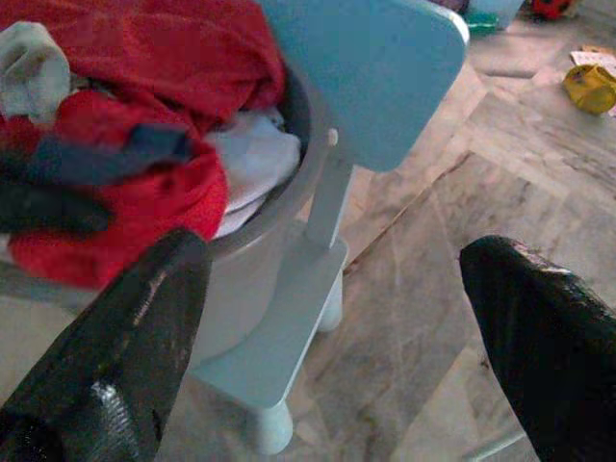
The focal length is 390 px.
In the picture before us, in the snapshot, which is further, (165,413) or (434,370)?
(434,370)

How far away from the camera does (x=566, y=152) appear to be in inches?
47.21

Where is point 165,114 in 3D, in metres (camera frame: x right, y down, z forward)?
(-0.106, -0.082, 0.285)

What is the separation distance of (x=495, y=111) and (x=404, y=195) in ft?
1.73

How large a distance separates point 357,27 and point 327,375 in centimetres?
63.6

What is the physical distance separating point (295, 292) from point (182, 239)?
0.49m

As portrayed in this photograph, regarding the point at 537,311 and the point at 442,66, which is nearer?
the point at 537,311

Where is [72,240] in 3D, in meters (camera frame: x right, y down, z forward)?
(-0.103, 0.006, 0.168)

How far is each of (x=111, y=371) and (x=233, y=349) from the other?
0.48 m

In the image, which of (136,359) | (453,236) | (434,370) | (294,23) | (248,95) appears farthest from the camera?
(453,236)

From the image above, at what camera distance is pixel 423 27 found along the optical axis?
35.6cm

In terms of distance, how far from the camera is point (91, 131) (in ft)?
0.74

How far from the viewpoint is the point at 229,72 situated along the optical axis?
316 mm

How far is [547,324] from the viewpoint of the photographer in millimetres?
69

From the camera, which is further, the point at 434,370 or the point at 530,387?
the point at 434,370

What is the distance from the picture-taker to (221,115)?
0.31 m

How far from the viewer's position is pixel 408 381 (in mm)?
783

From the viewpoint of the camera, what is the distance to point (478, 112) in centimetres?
127.3

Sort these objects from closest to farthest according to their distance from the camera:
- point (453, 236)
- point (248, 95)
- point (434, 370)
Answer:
point (248, 95), point (434, 370), point (453, 236)

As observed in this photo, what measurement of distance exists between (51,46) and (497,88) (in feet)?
4.70

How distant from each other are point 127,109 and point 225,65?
89mm

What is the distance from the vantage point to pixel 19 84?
0.26 m

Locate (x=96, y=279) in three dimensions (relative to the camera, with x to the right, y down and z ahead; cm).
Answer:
(-10.0, 2.5, 18.0)
